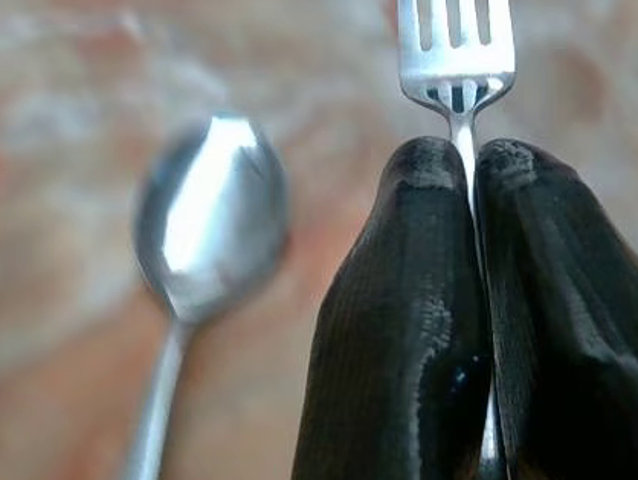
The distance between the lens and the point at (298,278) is 6.2 inches.
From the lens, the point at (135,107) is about 8.5 inches away.
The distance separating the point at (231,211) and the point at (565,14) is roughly 7.6 inches.
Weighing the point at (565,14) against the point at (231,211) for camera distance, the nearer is the point at (231,211).
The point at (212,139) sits 6.1 inches from the camera.
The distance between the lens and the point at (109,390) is 5.5 inches.
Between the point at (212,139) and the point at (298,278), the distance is 1.6 inches.
